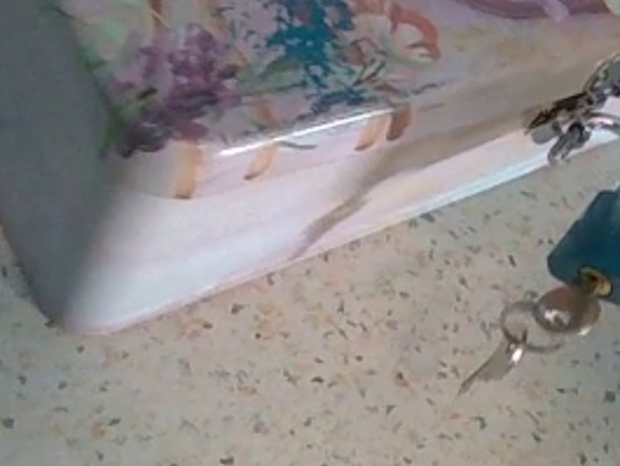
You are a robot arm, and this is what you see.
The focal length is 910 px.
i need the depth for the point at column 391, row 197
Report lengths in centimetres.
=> Around 22.4 cm.
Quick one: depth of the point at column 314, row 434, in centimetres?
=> Around 22.2 cm.
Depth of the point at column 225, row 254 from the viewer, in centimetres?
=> Around 19.8 cm.
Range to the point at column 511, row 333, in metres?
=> Around 0.256 m.
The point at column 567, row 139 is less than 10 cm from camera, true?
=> No.
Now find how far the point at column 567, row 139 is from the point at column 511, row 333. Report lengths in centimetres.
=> Around 6.0 cm.
